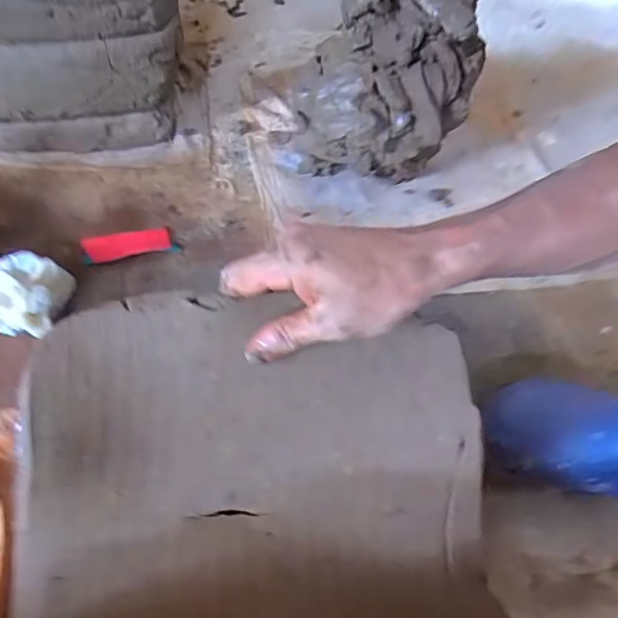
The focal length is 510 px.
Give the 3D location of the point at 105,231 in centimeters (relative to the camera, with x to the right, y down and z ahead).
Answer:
(-28.1, -10.6, 65.8)

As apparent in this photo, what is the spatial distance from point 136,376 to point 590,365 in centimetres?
53.5

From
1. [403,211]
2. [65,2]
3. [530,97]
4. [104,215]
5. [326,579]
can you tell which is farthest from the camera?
[530,97]

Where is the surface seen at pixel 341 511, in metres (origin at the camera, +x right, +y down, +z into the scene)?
(0.021, 0.152, 0.389)

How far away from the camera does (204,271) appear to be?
0.64 m

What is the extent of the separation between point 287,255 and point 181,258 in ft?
1.18

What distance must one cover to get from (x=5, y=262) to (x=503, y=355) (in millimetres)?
577

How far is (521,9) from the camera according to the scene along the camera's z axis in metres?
1.25

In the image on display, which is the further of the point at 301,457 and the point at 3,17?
the point at 3,17

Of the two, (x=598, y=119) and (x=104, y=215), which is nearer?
(x=104, y=215)

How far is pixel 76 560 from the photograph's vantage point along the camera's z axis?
32.3 cm

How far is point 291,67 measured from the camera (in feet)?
3.18

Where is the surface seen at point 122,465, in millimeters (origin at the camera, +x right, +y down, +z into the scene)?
(-132, 110, 335)

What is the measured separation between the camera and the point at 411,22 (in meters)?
0.62

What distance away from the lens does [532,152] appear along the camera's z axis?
891 mm

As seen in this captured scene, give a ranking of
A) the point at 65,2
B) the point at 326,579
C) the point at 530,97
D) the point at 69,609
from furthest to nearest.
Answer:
the point at 530,97 > the point at 65,2 > the point at 326,579 > the point at 69,609

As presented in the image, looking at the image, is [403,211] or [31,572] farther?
[403,211]

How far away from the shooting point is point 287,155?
79.6cm

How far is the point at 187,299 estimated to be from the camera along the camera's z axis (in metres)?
0.33

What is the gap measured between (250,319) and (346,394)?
0.09 meters

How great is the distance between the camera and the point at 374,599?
1.179 feet

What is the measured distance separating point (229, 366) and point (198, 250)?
13.04 inches

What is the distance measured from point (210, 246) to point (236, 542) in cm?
39.5
